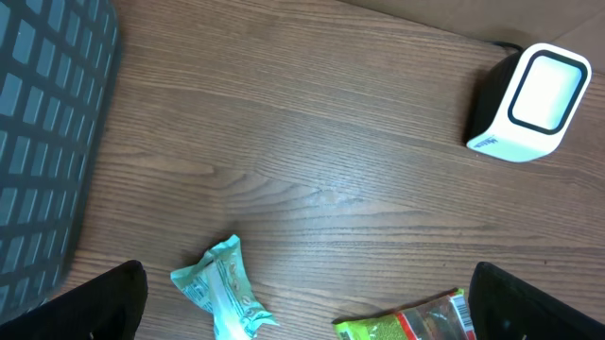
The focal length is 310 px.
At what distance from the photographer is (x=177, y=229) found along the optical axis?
35.6cm

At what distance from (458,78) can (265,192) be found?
1.017ft

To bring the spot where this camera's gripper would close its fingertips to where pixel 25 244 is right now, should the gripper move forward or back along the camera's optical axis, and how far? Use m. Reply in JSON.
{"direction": "forward", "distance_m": 0.144}

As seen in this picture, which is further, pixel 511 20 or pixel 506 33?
pixel 506 33

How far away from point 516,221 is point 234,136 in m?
0.392

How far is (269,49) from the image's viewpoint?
395 millimetres

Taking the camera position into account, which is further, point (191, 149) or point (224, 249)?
point (191, 149)

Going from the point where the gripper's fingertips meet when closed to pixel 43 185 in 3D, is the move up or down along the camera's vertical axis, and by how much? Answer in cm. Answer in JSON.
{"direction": "up", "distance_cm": 2.2}

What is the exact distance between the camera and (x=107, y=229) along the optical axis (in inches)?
13.62

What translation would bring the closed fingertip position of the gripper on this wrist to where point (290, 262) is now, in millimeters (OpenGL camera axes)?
(-15, -76, -273)

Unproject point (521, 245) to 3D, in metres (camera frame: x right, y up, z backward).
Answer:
(0.294, -0.100, -0.411)

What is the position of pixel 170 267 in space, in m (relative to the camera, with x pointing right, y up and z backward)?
(-0.153, -0.111, -0.350)

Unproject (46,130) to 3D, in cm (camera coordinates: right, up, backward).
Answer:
(-20.1, 3.1, -23.7)

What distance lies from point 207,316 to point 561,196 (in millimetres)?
495

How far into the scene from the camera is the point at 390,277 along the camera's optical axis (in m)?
0.383

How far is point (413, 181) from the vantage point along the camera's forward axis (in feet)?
1.315

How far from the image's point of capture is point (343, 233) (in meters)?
0.381

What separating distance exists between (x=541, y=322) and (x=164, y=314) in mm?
83

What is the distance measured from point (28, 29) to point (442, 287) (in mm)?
278

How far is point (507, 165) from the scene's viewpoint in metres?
0.421

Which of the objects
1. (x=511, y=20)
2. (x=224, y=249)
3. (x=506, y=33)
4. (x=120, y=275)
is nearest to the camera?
(x=120, y=275)

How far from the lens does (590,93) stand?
1.483 ft

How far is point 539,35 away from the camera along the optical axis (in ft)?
1.353

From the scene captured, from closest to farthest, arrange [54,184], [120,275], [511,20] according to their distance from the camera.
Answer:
[120,275] < [54,184] < [511,20]

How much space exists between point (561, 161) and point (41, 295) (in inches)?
25.27

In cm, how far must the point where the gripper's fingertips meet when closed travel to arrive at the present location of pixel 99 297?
5.3
